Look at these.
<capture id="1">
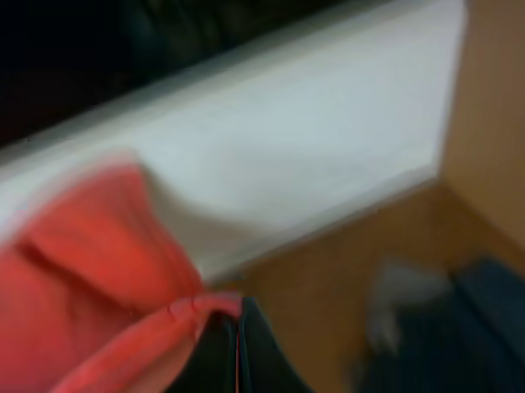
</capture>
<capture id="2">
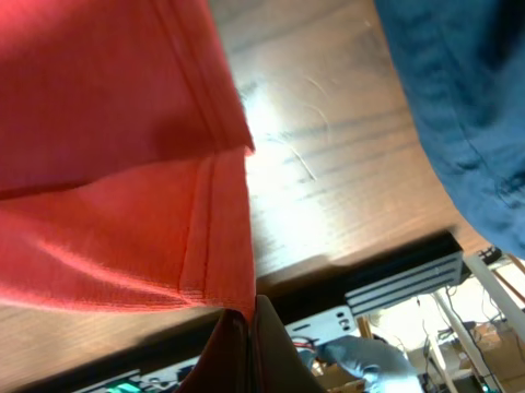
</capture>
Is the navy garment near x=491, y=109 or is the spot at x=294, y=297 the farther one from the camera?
the spot at x=294, y=297
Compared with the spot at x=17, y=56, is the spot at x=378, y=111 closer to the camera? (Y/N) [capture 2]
N
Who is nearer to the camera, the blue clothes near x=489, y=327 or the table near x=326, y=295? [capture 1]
the blue clothes
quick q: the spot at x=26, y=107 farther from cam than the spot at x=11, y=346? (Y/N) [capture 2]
N
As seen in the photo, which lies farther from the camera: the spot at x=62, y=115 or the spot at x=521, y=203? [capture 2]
the spot at x=521, y=203
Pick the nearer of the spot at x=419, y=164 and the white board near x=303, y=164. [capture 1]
the white board near x=303, y=164
